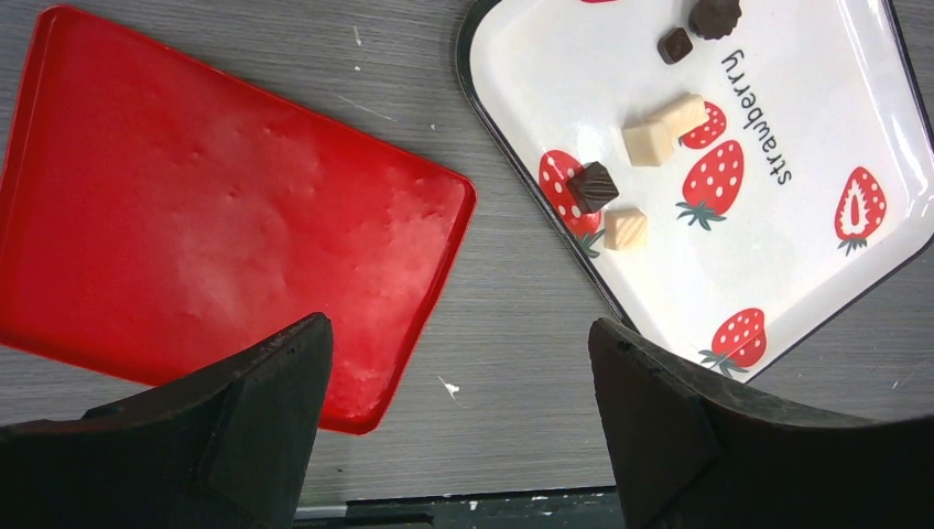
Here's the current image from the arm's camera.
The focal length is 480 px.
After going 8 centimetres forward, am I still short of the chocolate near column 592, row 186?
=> Yes
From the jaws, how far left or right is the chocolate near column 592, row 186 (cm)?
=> 8.6 centimetres right
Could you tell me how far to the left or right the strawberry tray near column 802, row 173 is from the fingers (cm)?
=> 25.6 centimetres right
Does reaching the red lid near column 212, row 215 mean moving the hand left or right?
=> Left
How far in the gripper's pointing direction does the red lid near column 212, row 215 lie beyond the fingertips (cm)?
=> Around 13.0 centimetres
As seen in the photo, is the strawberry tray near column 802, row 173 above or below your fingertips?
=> Above
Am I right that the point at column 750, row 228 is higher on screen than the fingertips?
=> Yes
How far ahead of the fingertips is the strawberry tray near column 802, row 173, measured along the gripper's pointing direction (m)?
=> Around 0.200 metres
